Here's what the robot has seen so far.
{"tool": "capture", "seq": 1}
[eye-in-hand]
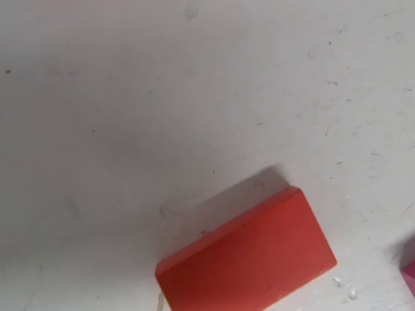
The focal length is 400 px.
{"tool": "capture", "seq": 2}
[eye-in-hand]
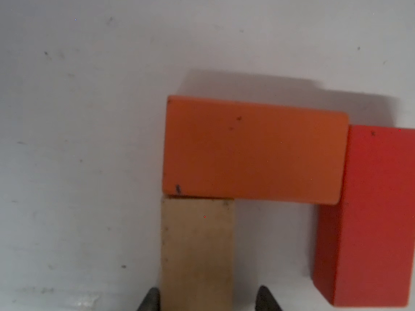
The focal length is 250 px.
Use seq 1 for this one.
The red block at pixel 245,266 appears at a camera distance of 14.3 centimetres.
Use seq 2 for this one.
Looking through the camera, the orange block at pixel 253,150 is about 7.8 centimetres away.
